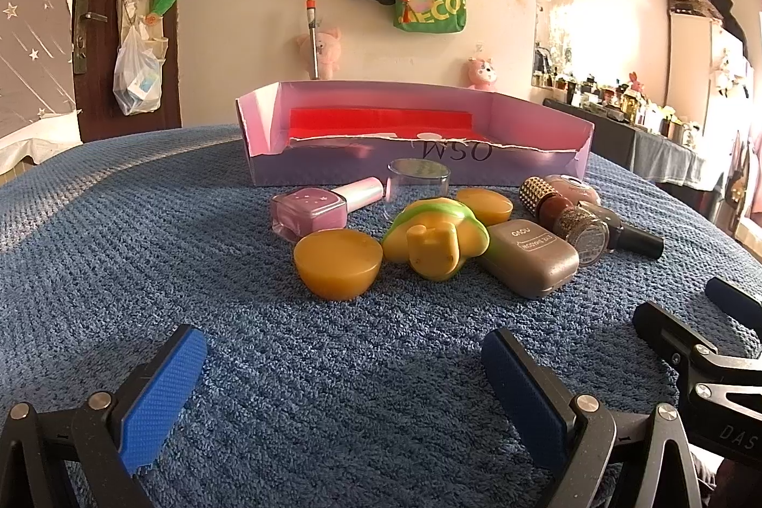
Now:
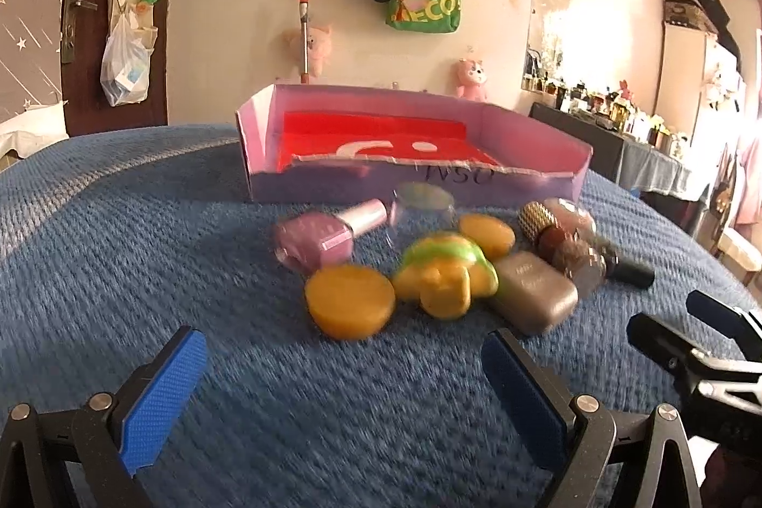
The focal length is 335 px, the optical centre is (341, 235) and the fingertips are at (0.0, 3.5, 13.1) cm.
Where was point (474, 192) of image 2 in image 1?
[473, 169]
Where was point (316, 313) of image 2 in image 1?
[303, 271]
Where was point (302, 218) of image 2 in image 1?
[298, 193]
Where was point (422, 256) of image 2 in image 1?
[411, 216]
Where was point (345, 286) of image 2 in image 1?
[333, 245]
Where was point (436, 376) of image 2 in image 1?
[426, 334]
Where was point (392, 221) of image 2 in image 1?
[389, 197]
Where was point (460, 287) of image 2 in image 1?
[447, 242]
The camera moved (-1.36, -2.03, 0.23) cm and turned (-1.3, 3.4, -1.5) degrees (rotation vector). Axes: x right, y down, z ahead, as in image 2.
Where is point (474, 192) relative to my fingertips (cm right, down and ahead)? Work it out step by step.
In image 1: (473, 169)
Lens distortion: small
Without the rotation = (473, 169) rotated by (1.3, -3.4, 1.5) degrees = (453, 166)
Shift in y = 166 - 192 = -26 px
Pixels from centre = 166 - 235 = -69 px
Depth = (focal length · move down - pixels from centre · move ahead) / shift = (335 · (-2.03) - (-69) · 0.23) / (-26) = (-680.05 - (-15.87)) / (-26) = -664.18 / (-26) = 25.5 cm
Right of the camera ≈ 10.8 cm
Down from the camera ≈ -3.5 cm
Offset = (right, down, depth) - fingertips = (10.8, -3.5, 25.5) - (0.0, 3.5, 13.1) = (10.8, -7.0, 12.4) cm
If I closed now, would that point be between the fingertips? no
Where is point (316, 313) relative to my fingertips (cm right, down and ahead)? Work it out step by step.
In image 1: (303, 271)
Lens distortion: small
Without the rotation = (303, 271) rotated by (1.3, -3.4, 1.5) degrees = (282, 262)
Shift in y = 262 - 313 = -51 px
Pixels from centre = 262 - 235 = 27 px
Depth = (focal length · move down - pixels from centre · move ahead) / shift = (335 · (-2.03) - 27 · 0.23) / (-51) = (-680.05 - 6.21) / (-51) = -686.26 / (-51) = 13.5 cm
Right of the camera = (x - centre x) · depth / focal length = (316 - 341) · 13.5 / 335 = -1.0 cm
Down from the camera = (y - centre y) · depth / focal length = (313 - 235) · 13.5 / 335 = 3.1 cm
Offset = (right, down, depth) - fingertips = (-1.0, 3.1, 13.5) - (0.0, 3.5, 13.1) = (-1.0, -0.4, 0.4) cm
If I closed now, would that point be between the fingertips? maybe
